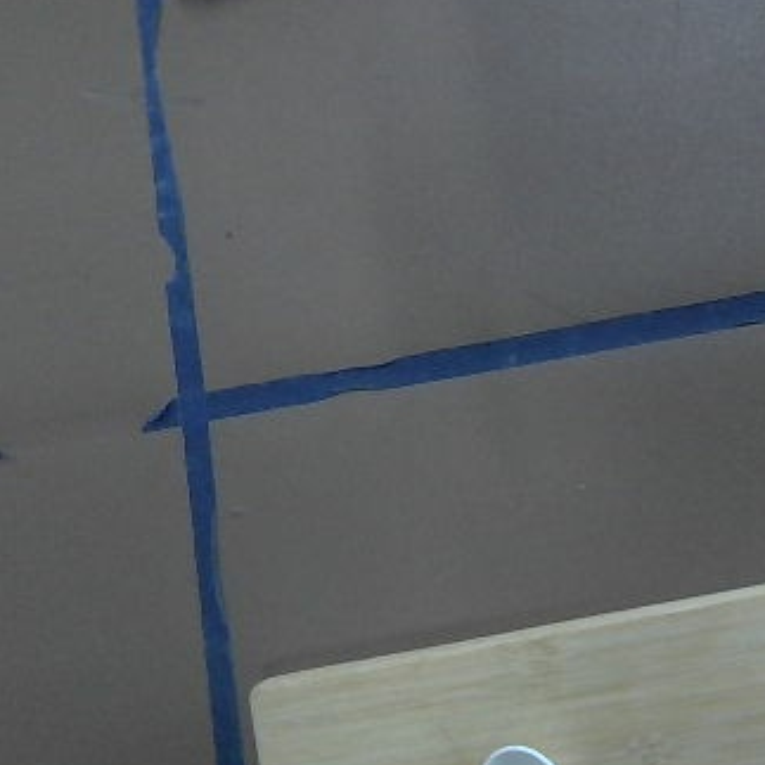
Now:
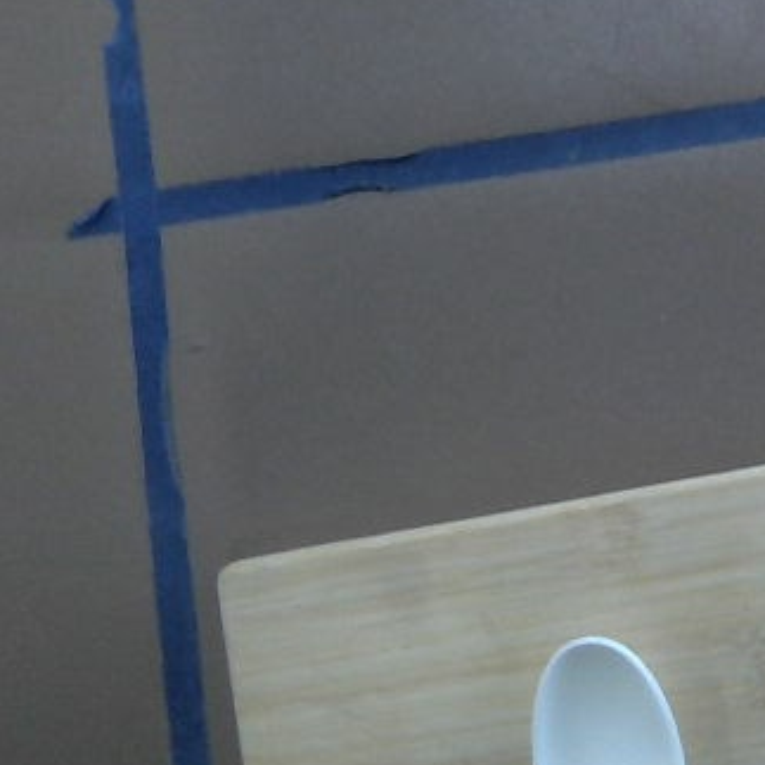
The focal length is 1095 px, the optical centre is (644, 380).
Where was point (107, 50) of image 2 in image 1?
[168, 287]
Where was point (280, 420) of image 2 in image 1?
[297, 569]
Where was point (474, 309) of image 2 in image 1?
[438, 481]
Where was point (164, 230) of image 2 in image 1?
[212, 424]
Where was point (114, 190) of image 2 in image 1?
[175, 394]
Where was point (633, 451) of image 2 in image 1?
[559, 592]
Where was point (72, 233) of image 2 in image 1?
[145, 427]
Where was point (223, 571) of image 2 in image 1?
[254, 689]
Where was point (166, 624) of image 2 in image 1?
[217, 724]
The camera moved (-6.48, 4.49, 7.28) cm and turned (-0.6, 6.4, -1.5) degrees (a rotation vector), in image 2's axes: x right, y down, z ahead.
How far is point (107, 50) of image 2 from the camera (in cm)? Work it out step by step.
Same point in image 1: (168, 287)
Lens distortion: small
With the camera's turn undone = (168, 287) rotated by (0.6, -6.4, 1.5) degrees = (17, 255)
Shift in y = 255 - 50 = 205 px
Pixels from centre = 255 - 380 = -125 px
Depth = (focal length · move down - pixels from centre · move ahead) / shift = (1095 · 4.49 - (-125) · 7.28) / 205 = (4916.55 - (-910)) / 205 = 5826.55 / 205 = 28.4 cm
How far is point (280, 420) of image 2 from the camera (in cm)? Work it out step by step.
Same point in image 1: (297, 569)
Lens distortion: small
With the camera's turn undone = (297, 569) rotated by (0.6, -6.4, 1.5) degrees = (153, 554)
Shift in y = 554 - 420 = 134 px
Pixels from centre = 554 - 380 = 174 px
Depth = (focal length · move down - pixels from centre · move ahead) / shift = (1095 · 4.49 - 174 · 7.28) / 134 = (4916.55 - 1266.72) / 134 = 3649.83 / 134 = 27.2 cm
